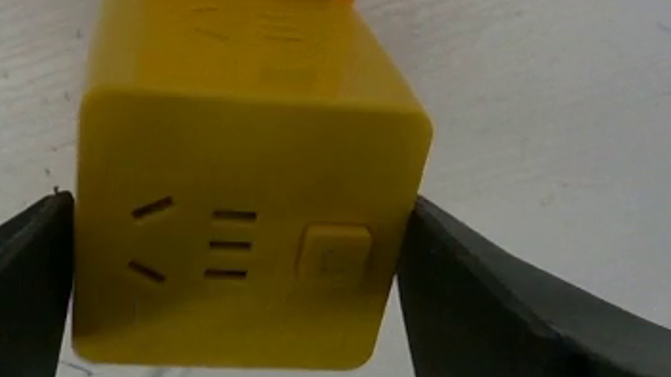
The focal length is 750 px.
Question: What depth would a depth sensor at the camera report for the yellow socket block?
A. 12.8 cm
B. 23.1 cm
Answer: A. 12.8 cm

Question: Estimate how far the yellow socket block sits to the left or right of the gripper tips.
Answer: Right 0.3 cm

